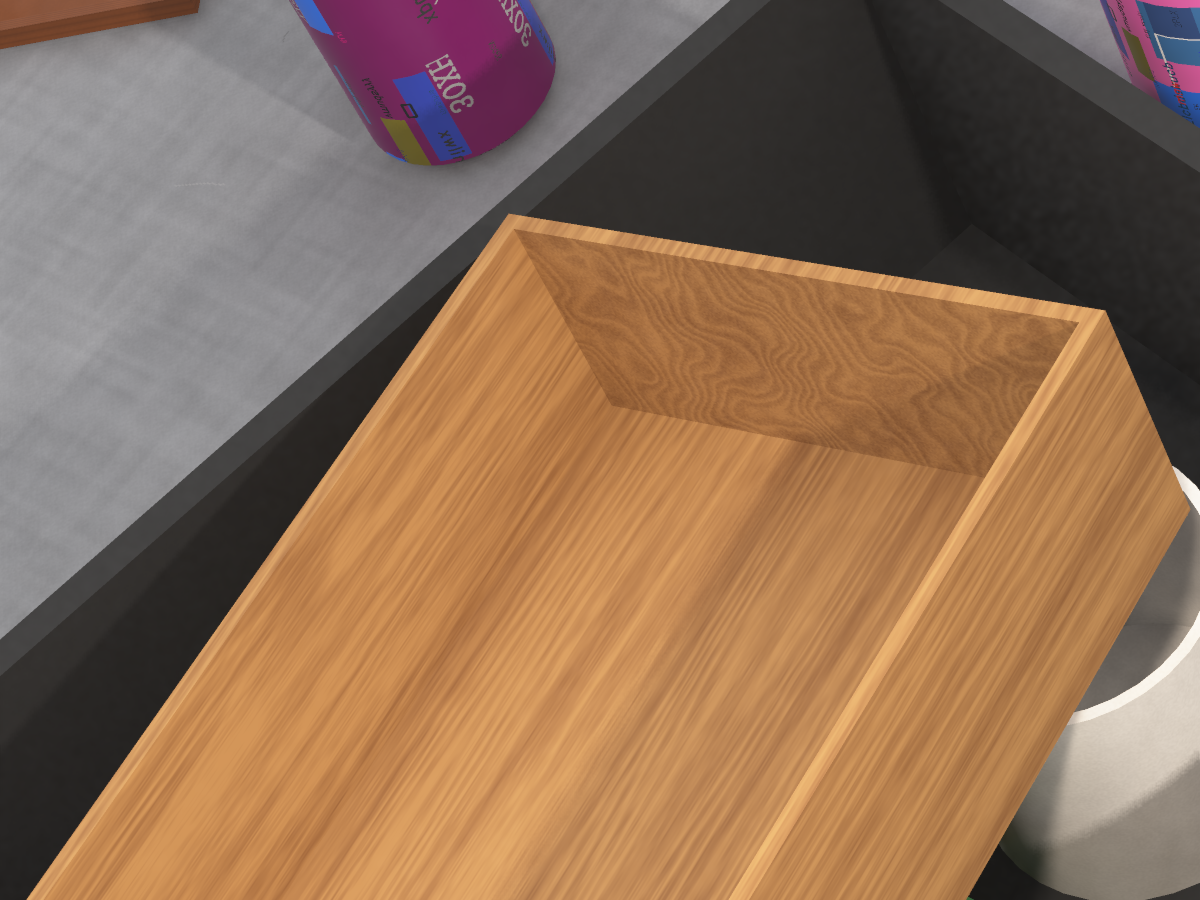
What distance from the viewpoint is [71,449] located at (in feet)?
4.02

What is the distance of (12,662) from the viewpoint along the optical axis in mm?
1019

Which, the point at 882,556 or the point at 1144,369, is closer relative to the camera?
the point at 882,556

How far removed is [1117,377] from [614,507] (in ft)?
0.51

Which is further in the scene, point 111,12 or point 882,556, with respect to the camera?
point 111,12

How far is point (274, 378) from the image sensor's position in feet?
3.98

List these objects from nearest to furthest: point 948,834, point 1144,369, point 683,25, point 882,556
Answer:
1. point 948,834
2. point 882,556
3. point 1144,369
4. point 683,25

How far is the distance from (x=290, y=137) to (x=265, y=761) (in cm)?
33.6

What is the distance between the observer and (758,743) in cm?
96.6

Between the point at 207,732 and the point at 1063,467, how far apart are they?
7.95 inches

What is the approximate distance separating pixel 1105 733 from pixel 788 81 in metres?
0.21

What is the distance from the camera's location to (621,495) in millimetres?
1038

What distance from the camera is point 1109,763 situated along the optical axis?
3.162 feet

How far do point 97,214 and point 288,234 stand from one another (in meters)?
0.07

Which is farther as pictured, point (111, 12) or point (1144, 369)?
point (111, 12)

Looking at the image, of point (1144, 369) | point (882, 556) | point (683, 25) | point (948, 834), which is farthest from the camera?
point (683, 25)

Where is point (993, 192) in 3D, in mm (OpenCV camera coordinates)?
(103, -68, 1116)

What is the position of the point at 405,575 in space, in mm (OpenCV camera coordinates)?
(-46, 30, 1007)

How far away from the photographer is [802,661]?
978 millimetres

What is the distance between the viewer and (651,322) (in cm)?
101.9

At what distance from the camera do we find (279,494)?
1044mm

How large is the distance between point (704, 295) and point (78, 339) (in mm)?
310

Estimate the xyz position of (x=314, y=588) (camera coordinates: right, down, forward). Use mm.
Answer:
(-66, 32, 981)
